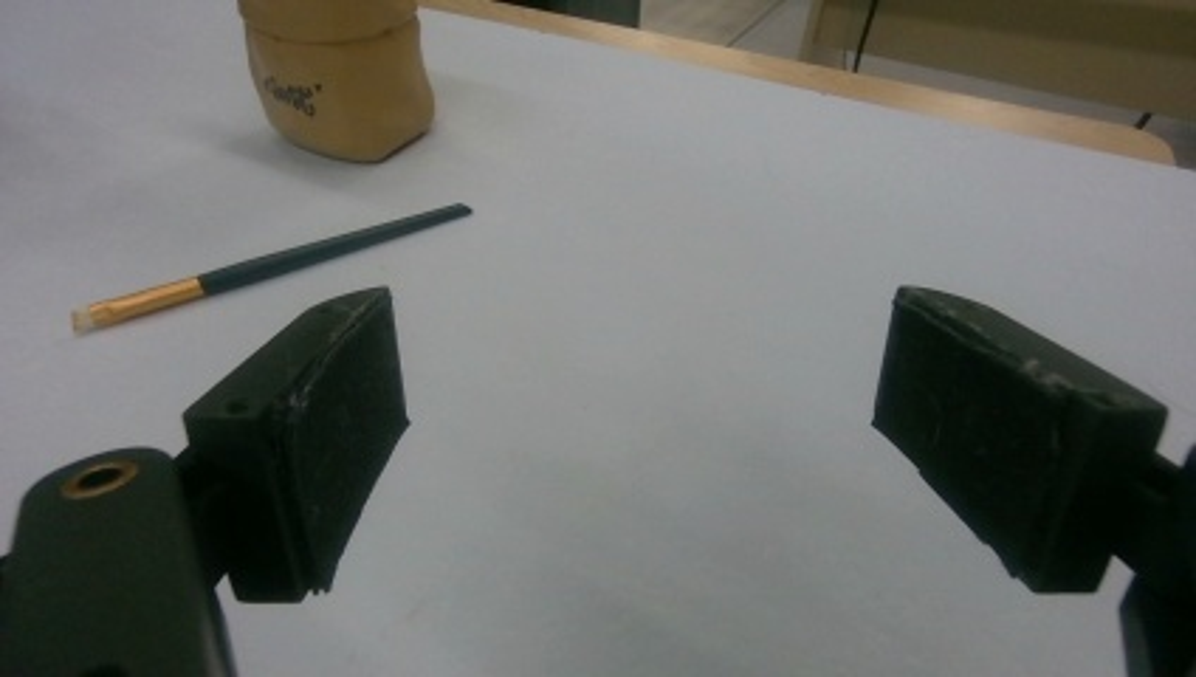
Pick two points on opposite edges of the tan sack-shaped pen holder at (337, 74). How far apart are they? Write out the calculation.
Physical span ~ 7.8 cm
Opposite edges: (255, 80), (427, 80)
Span in the image = 427 - 255 = 172 px
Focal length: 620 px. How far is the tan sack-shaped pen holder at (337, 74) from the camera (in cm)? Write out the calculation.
Distance from the camera = focal length * physical span / span in the image = 620 * 7.8 / 172 = 28.1 cm
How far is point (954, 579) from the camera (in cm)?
15.6
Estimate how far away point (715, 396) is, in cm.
19.9
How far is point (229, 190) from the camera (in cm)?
28.4
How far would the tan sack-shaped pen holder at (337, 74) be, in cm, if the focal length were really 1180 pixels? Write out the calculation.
Distance from the camera = focal length * physical span / span in the image = 1180 * 7.8 / 172 = 53.5 cm
